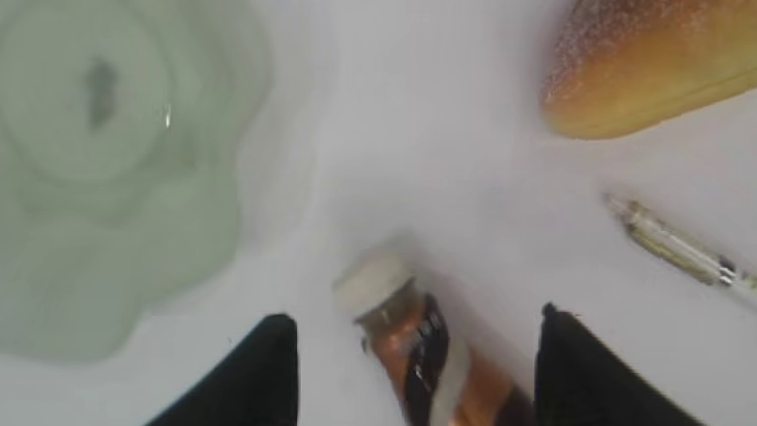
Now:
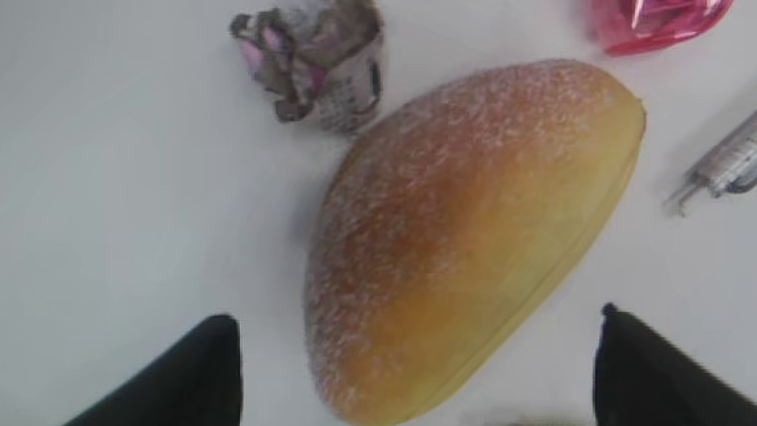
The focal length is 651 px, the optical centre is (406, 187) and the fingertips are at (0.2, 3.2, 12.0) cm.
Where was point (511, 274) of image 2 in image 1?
[727, 55]
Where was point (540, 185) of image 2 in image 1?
out of view
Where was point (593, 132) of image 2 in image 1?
out of view
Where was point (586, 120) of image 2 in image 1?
out of view
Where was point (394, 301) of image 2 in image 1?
[651, 31]
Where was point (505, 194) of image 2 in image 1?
out of view
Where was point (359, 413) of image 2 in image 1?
[571, 104]
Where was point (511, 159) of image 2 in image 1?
out of view
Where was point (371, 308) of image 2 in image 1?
[634, 28]
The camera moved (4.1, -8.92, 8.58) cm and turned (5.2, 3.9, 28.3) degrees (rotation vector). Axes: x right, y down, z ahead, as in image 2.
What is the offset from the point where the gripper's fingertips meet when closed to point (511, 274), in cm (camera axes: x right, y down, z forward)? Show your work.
Same point in image 1: (727, 55)
Lens distortion: small
With the camera's turn undone = (727, 55) rotated by (-5.2, -3.9, -28.3) degrees = (588, -3)
Parallax in y = -3 - 274 = -277 px
Pixels from centre = -3 - 187 = -190 px
Depth = (focal length × move down - pixels from centre × move ahead) / parallax = (651 × (-8.92) - (-190) × 8.58) / (-277) = (-5806.92 - (-1630.2)) / (-277) = -4176.72 / (-277) = 15.1 cm
Right of the camera = (x - centre x) × depth / focal length = (511 - 406) × 15.1 / 651 = 2.4 cm
Down from the camera = (y - centre y) × depth / focal length = (274 - 187) × 15.1 / 651 = 2.0 cm
Offset = (right, down, depth) - fingertips = (2.4, 2.0, 15.1) - (0.2, 3.2, 12.0) = (2.2, -1.2, 3.1) cm
Would closing now pinch that exact spot? no
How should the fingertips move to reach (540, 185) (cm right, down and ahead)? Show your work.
Same point in image 1: out of view, so can't triangulate
Estimated depth ≈ 15.0 cm
Right of the camera = (x - centre x) × depth / focal length = (540 - 406) × 15.0 / 651 = 3.1 cm
Down from the camera = (y - centre y) × depth / focal length = (185 - 187) × 15.0 / 651 = 0.0 cm
Offset = (right, down, depth) - fingertips = (3.1, 0.0, 15.0) - (0.2, 3.2, 12.0) = (2.9, -3.2, 3.0) cm
Would closing now pinch that exact spot? no
